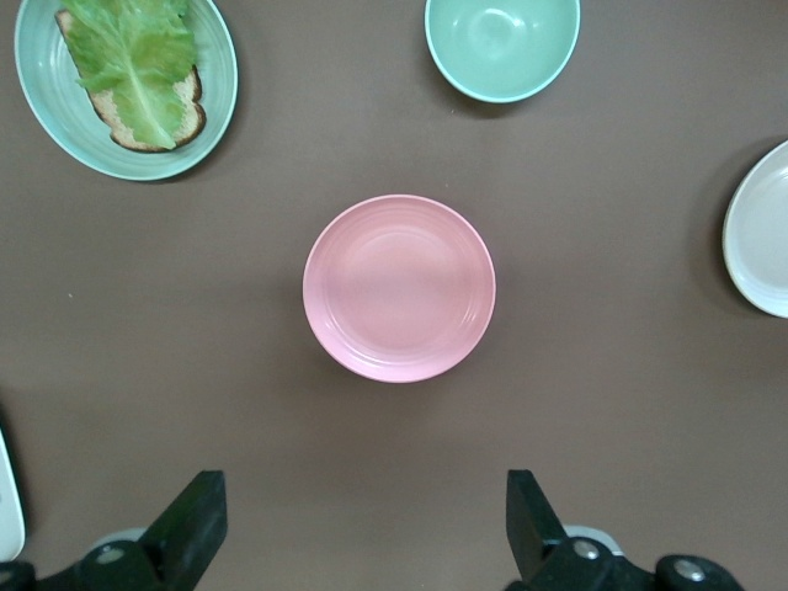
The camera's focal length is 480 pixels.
- closest to fingertips? the pink plate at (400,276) / the green bowl at (499,49)
- The pink plate
